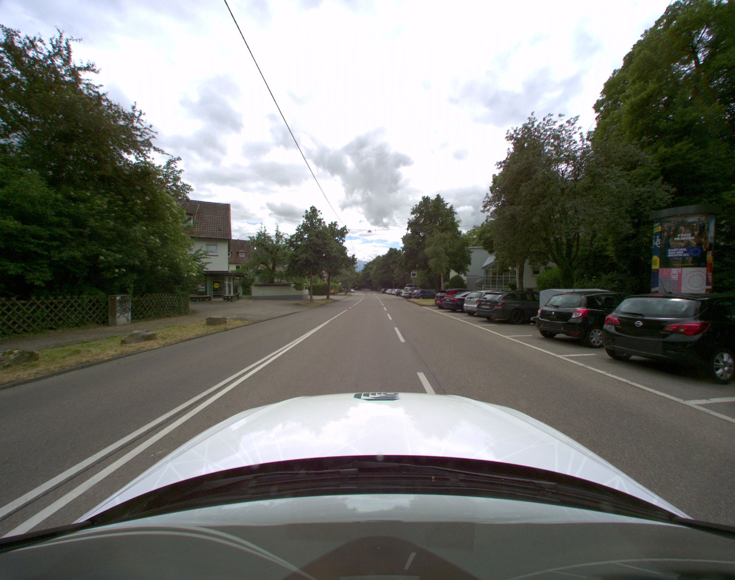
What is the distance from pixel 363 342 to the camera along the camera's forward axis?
25.7 ft

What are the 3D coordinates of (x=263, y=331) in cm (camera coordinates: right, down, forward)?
(-419, 163, 1059)

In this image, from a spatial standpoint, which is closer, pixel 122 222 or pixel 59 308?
pixel 59 308

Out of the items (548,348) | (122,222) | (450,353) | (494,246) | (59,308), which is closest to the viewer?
(450,353)

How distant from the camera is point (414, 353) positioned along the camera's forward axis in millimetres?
6508

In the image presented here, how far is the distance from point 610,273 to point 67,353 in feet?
84.3

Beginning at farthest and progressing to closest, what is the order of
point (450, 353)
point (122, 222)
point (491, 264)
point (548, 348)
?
1. point (491, 264)
2. point (122, 222)
3. point (548, 348)
4. point (450, 353)

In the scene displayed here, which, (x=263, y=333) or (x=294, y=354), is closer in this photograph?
(x=294, y=354)

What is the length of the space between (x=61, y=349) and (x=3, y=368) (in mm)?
1687

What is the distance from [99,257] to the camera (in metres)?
9.92

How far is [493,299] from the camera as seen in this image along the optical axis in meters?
11.9

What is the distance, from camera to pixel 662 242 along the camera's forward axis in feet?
31.1

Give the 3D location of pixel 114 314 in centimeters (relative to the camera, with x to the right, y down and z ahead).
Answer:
(-989, 100, 1053)

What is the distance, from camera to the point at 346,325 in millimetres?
11817

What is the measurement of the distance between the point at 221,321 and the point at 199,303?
16.6m

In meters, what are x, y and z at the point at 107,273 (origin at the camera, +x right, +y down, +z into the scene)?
(-9.85, -0.53, 10.22)

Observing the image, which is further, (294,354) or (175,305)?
(175,305)

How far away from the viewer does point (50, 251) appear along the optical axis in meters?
8.69

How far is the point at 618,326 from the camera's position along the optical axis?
5579 mm

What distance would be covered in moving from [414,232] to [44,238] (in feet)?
121

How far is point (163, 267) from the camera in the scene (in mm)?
12321

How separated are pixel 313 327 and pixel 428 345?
5.58 meters

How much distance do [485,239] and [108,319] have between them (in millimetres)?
31801
